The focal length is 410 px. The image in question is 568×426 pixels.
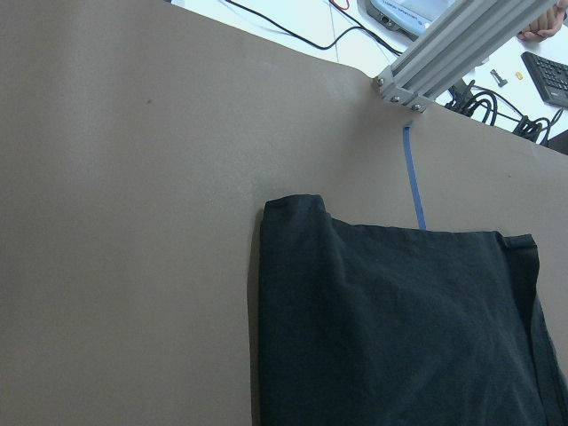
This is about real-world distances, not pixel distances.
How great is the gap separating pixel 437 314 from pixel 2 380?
12.37 inches

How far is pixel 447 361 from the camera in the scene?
0.344 meters

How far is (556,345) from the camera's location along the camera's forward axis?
0.455 m

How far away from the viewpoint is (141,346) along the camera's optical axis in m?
0.254

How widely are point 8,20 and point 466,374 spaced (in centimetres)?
45.0

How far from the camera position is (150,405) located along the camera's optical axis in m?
0.244

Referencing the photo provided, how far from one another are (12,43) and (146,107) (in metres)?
0.098

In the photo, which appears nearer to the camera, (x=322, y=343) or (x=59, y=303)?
(x=59, y=303)

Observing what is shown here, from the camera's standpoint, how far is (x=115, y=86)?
0.315 metres

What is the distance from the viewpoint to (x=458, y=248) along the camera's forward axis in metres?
0.428

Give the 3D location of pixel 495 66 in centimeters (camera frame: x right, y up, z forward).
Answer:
(46.5, 32.9, 90.7)

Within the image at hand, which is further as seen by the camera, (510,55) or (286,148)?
(510,55)

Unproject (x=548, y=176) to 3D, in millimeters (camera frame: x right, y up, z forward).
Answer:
(379, 57, 592)

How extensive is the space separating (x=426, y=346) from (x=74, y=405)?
0.842 ft

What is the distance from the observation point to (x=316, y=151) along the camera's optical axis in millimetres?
391

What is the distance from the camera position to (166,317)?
0.268 m

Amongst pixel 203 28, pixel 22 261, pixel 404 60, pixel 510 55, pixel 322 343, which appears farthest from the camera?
pixel 510 55

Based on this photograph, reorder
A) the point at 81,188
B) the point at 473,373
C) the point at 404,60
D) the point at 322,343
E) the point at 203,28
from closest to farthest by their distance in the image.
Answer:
the point at 81,188 < the point at 322,343 < the point at 473,373 < the point at 203,28 < the point at 404,60

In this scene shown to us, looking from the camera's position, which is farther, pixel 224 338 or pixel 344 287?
pixel 344 287

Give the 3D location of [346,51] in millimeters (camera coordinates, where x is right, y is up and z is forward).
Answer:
(99, 261, 660)

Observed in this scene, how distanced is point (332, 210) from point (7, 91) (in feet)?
0.859

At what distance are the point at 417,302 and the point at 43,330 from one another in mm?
275

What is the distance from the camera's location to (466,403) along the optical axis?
341mm
